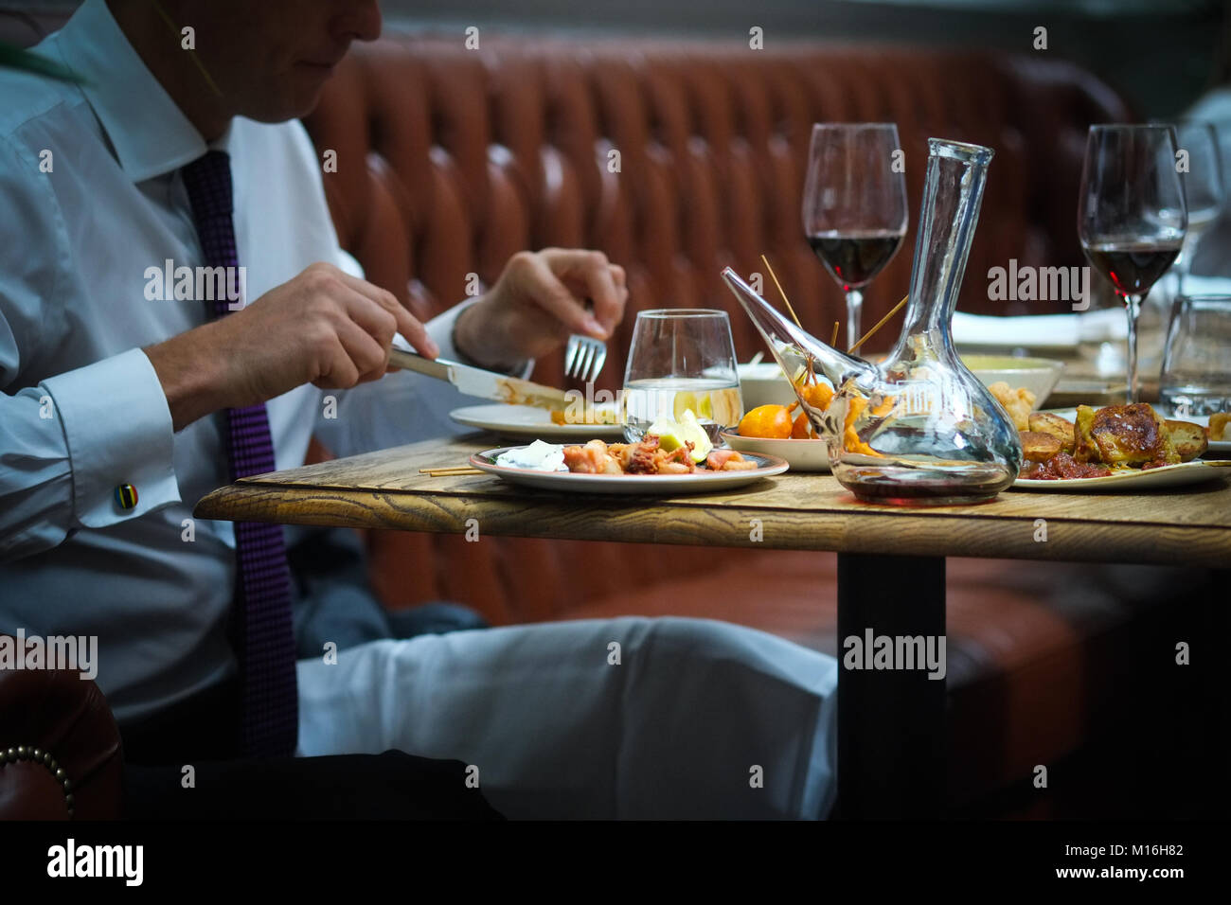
[request] Give me the depth of the white plate @ [628, 480].
A: 0.7 meters B: 1.3 meters
[reply] B
[request] When you look at this picture and think about how far things are from the camera, which would you say is nearer, the plate of tapas @ [626, 466] or the wine glass @ [1132, 216]?
A: the wine glass B: the plate of tapas
[reply] B
[request] how long the white plate @ [628, 480] is?
A: 0.4 meters B: 0.2 meters
[reply] B
[request] the glass decanter @ [918, 380] vs the purple checked tie @ [251, 540], which is further away
A: the glass decanter B: the purple checked tie
[reply] B
